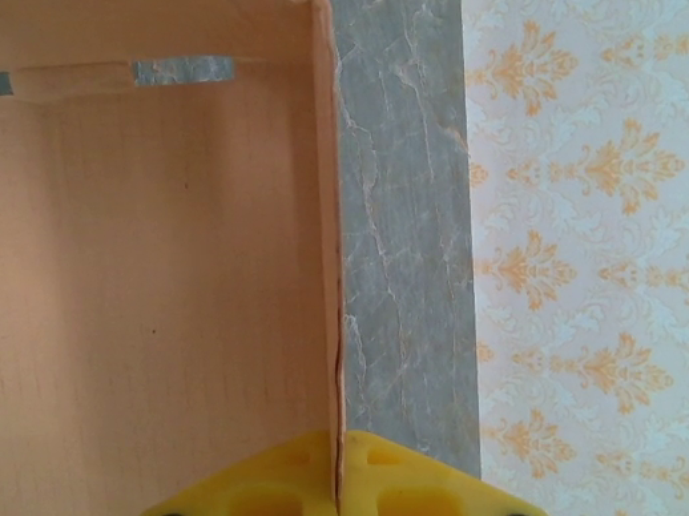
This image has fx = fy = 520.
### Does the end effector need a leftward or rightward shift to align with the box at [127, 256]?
left

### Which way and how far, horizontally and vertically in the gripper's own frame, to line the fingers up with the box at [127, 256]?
4.8 cm left / 2.3 cm up

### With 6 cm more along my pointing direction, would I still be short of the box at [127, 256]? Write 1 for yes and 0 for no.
0

